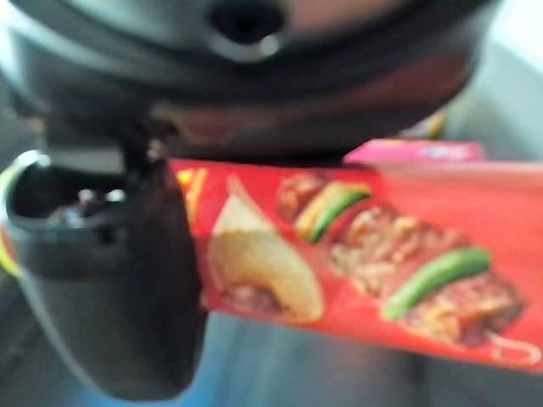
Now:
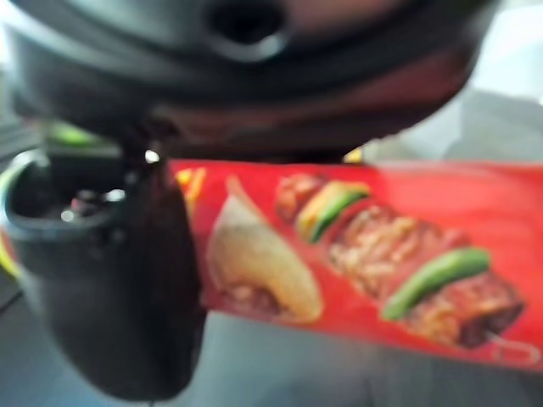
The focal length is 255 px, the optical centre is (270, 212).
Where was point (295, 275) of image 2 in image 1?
moved
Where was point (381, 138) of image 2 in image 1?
on the gripper
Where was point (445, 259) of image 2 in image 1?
moved
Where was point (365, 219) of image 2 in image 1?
moved
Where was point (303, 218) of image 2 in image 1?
moved
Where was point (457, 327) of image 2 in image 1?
moved
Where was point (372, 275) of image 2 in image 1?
moved
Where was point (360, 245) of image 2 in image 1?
moved
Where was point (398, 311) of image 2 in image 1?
moved
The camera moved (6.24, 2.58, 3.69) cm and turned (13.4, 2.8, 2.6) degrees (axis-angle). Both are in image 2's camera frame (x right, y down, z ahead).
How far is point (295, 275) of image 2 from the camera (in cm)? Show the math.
Same point in image 1: it moved, so can't triangulate
Depth ≈ 7.1 cm
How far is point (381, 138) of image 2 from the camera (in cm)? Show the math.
Same point in image 1: it moves with the camera, so can't triangulate
Depth ≈ 6.8 cm
